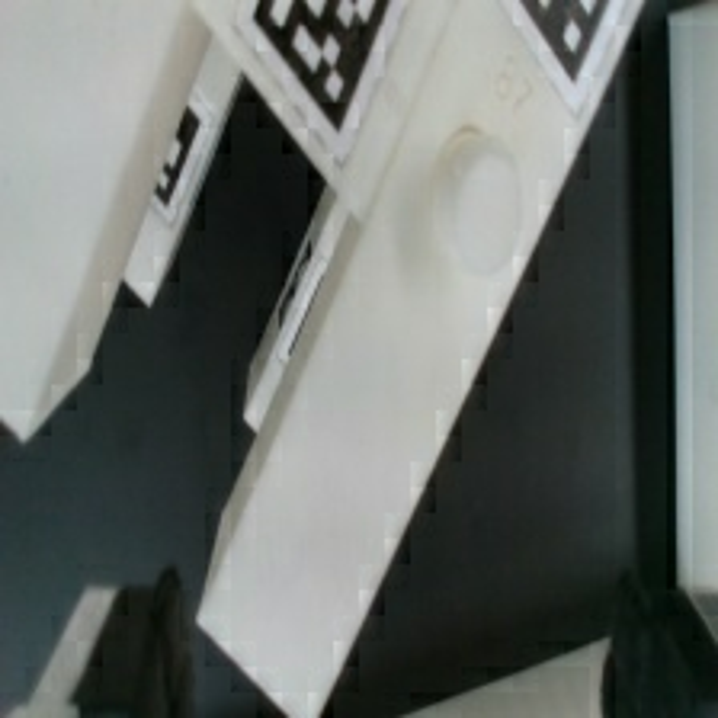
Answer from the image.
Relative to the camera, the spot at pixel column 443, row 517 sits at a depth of 22.3 cm.
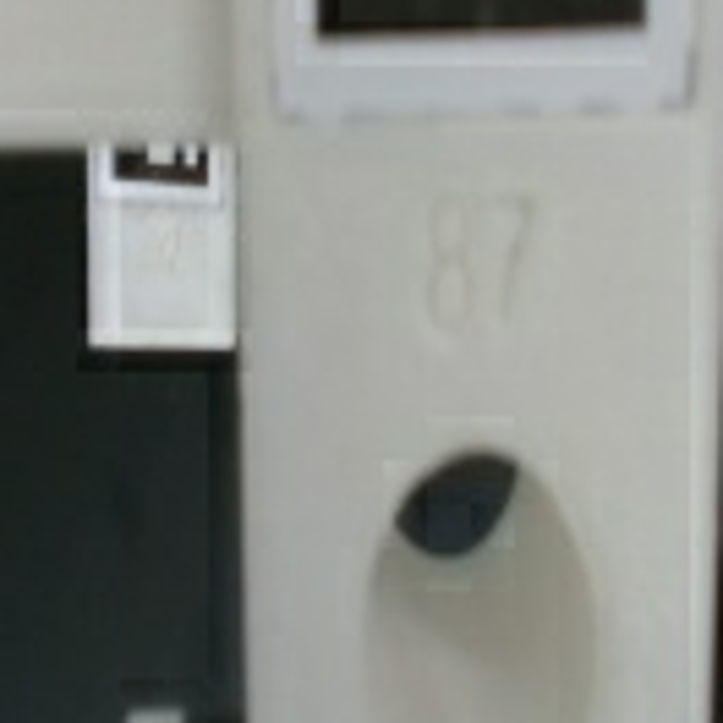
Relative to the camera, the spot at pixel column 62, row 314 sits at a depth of 21.9 cm.
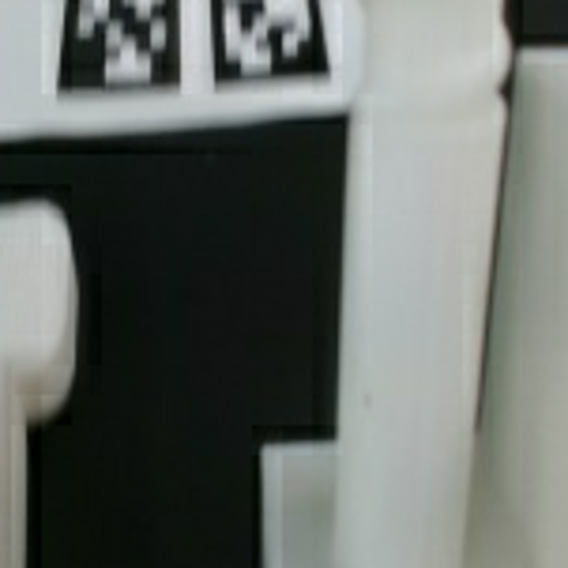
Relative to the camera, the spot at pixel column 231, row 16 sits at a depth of 25.4 cm.
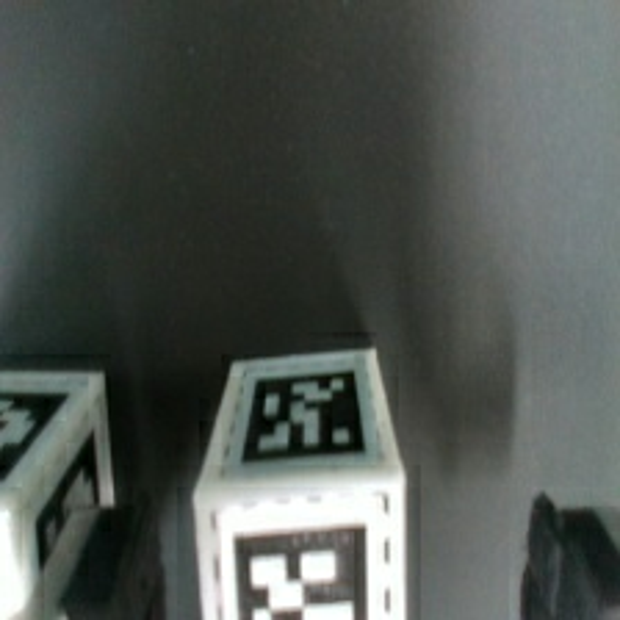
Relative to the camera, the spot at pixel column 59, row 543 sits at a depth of 6.7 cm.
